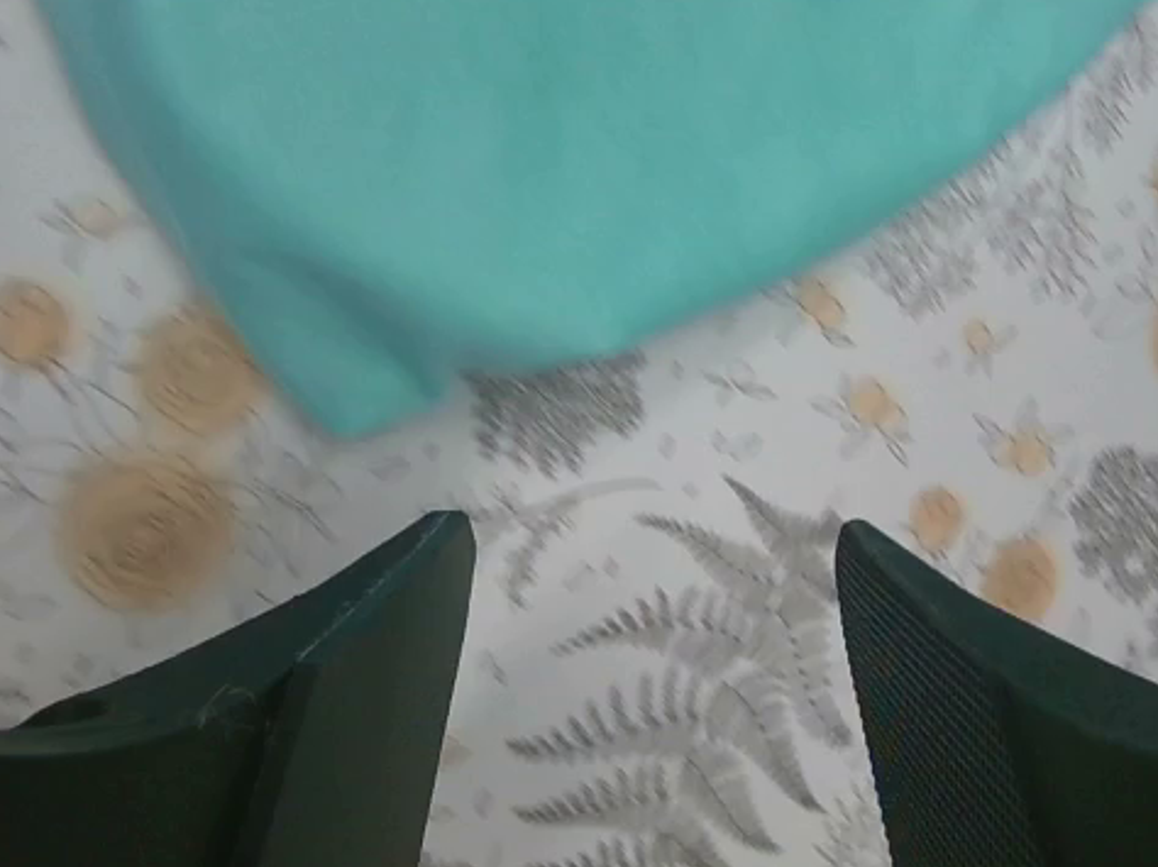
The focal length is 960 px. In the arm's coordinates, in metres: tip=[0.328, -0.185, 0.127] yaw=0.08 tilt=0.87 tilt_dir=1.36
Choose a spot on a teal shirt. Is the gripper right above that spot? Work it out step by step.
Teal shirt: at (626, 98)
Where the gripper would land: (516, 464)
Offset right in the image ≈ 0.024 m
Offset up in the image ≈ 0.093 m
Image right, in the arm's axes = (cos(yaw), sin(yaw)) = (cos(0.08), sin(0.08)) = (0.997, 0.080)
Image up, in the arm's axes = (-sin(yaw), cos(yaw)) = (-0.080, 0.997)
Move = offset right · image right + offset up · image up = 0.024 · (0.997, 0.080) + 0.093 · (-0.080, 0.997) = (0.016, 0.095) m
New position = tip + move = (0.328, -0.185) + (0.016, 0.095) = (0.344, -0.090) m
Length of the move = √(0.016² + 0.095²) = 0.096 m
Lined up (within 0.02 m)? 0.096 ≥ 0.02, so no
